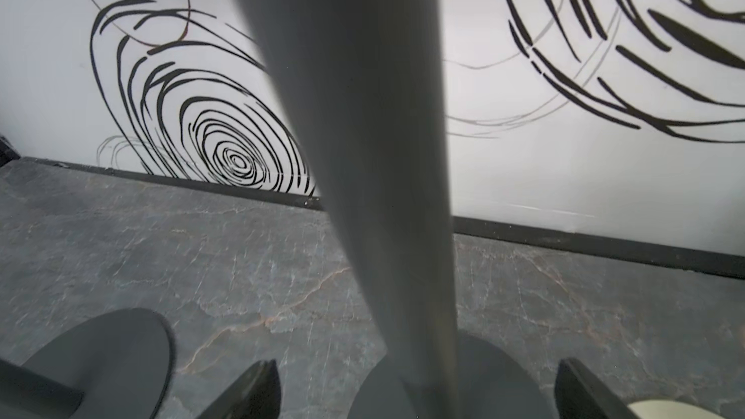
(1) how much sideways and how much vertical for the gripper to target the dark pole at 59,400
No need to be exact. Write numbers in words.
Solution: Ten inches to the left, six inches down
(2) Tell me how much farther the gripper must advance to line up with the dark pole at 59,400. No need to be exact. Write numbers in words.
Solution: Three inches
